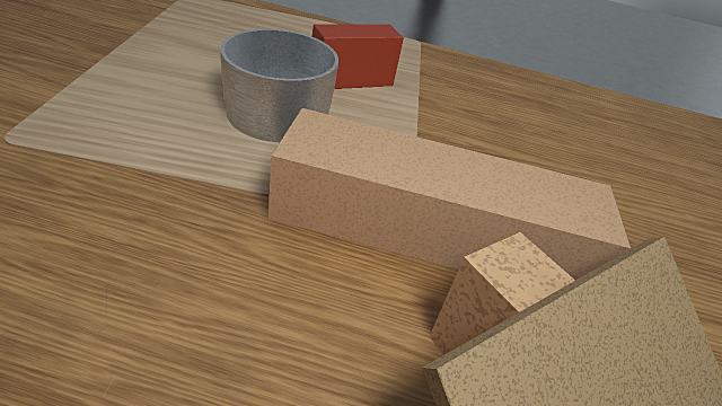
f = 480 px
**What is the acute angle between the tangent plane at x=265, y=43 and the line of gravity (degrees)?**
~1 degree.

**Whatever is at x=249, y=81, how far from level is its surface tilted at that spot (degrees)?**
~90 degrees.

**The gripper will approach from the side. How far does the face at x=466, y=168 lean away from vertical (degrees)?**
~90 degrees.

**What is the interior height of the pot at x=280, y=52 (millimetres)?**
~60 mm.

